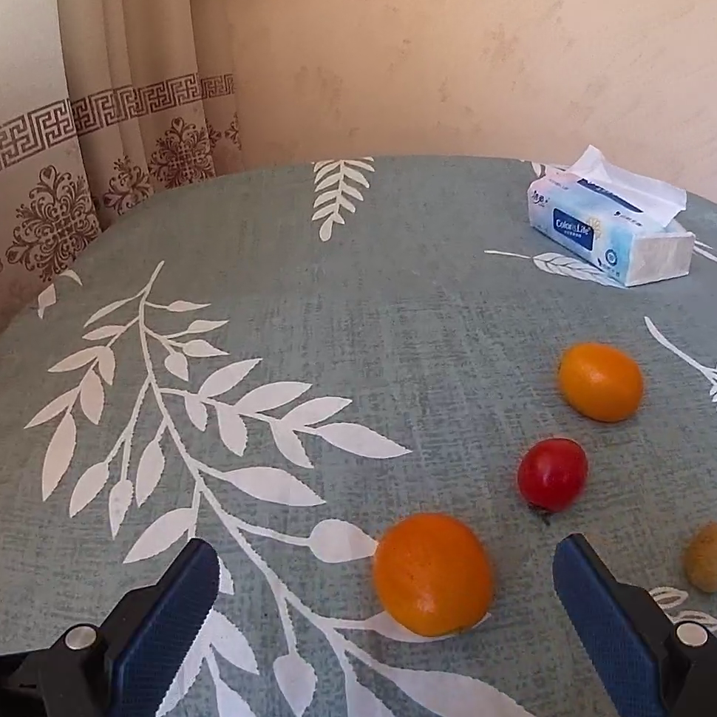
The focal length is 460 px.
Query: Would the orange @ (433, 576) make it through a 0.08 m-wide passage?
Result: yes
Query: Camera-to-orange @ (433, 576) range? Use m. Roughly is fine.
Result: 0.13 m
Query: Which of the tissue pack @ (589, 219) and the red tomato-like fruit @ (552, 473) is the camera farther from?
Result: the tissue pack
